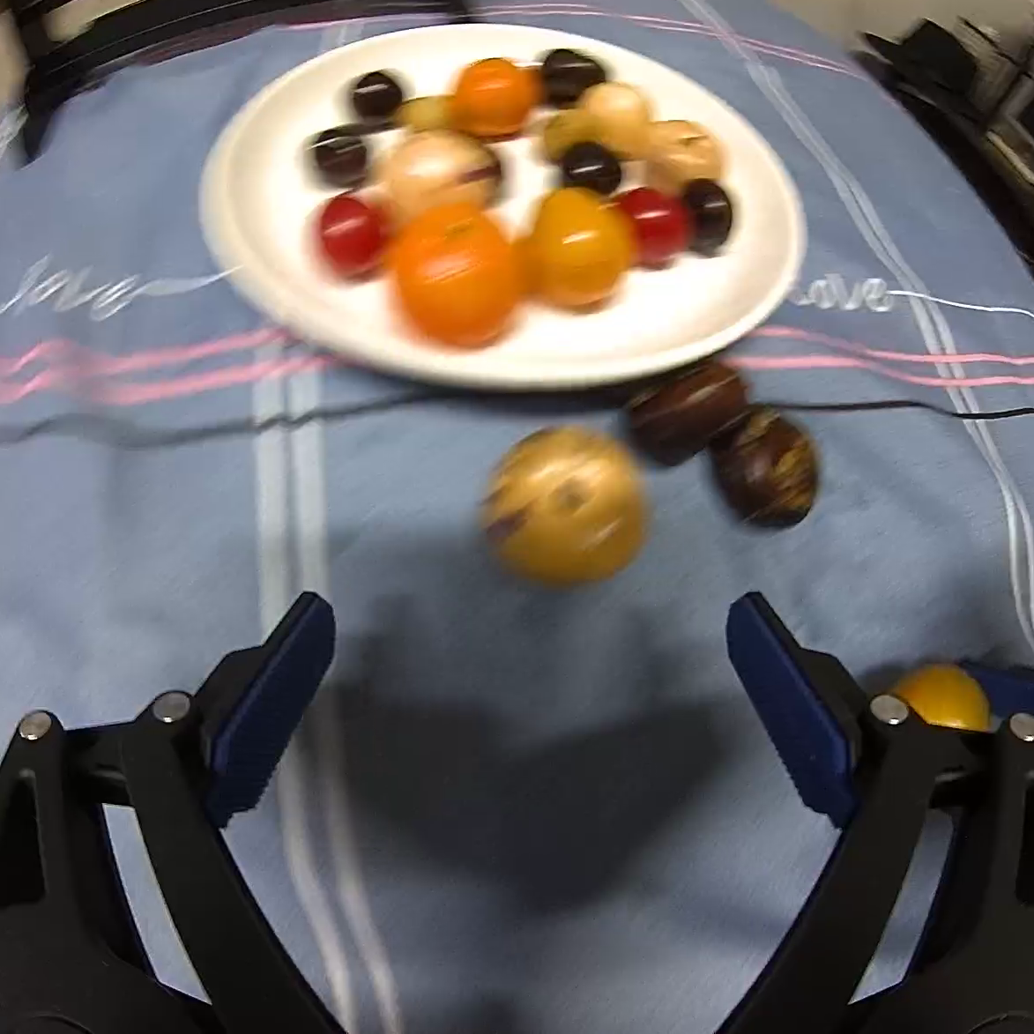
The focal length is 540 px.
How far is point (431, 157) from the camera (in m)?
0.16
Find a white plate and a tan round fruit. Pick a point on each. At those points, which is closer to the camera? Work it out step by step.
White plate: pixel (740, 276), depth ≈ 20.3 cm
Tan round fruit: pixel (564, 505), depth ≈ 14.0 cm
Depths: 14.0 < 20.3
Closer to the camera: tan round fruit
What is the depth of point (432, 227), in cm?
15.2
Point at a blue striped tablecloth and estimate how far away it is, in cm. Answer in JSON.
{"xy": [87, 524], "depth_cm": 13.8}
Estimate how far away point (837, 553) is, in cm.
17.5
